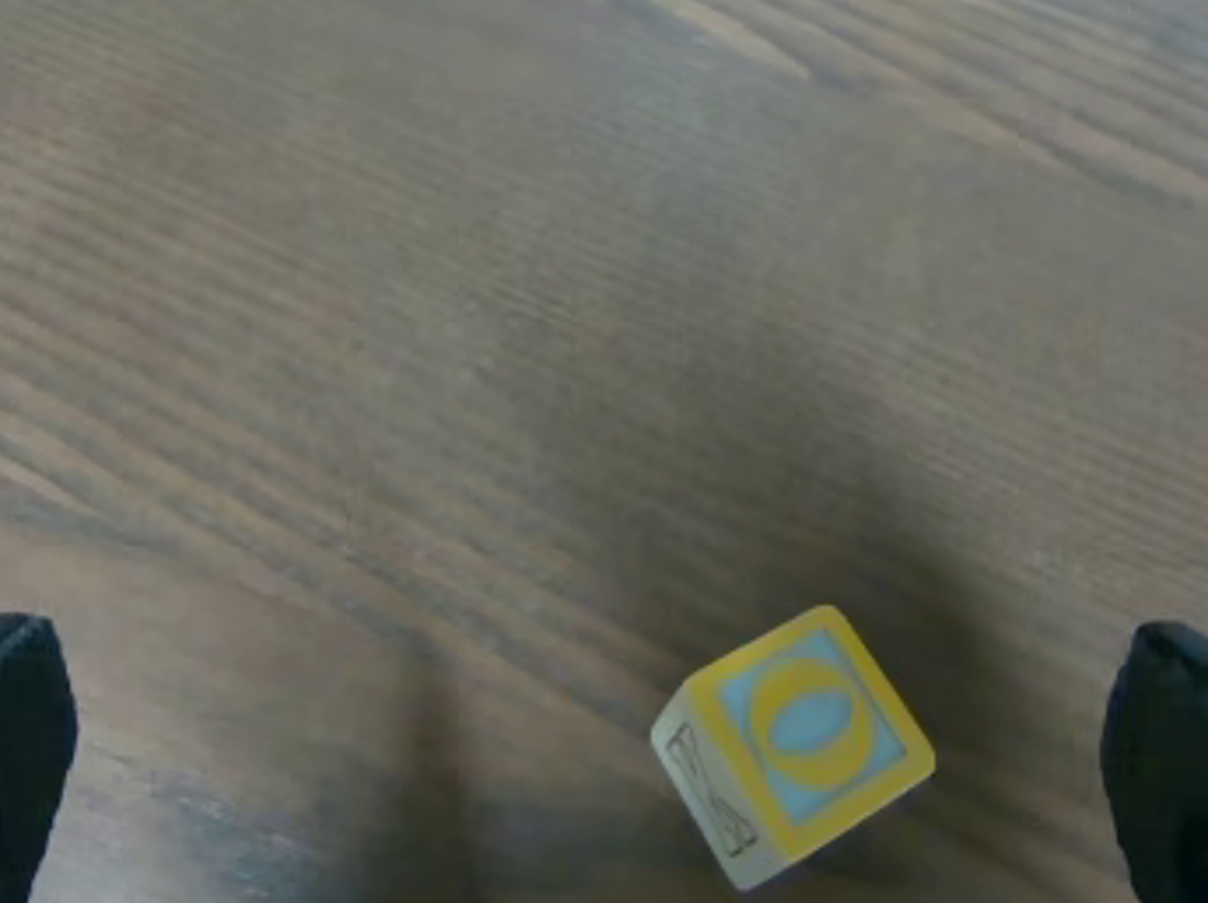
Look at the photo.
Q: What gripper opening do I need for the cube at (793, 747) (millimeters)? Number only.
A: 38
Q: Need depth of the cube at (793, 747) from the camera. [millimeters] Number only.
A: 170
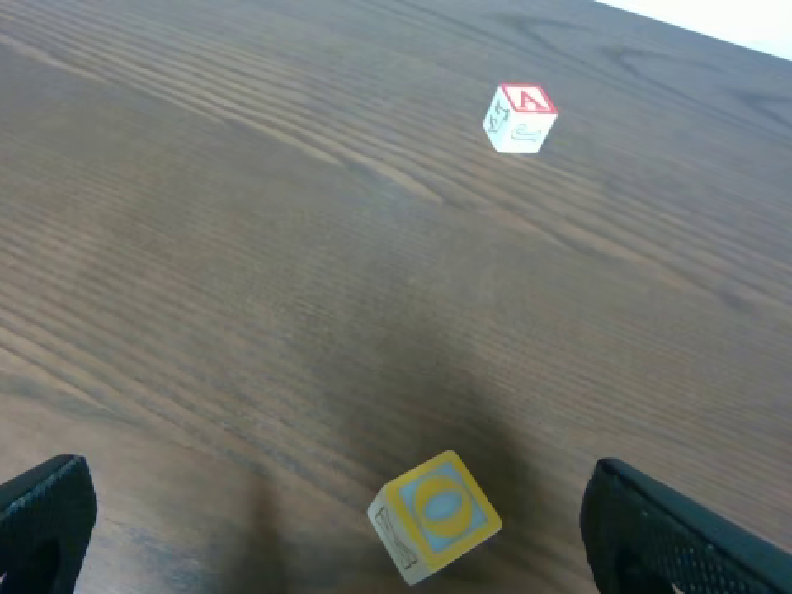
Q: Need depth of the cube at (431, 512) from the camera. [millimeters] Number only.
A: 170
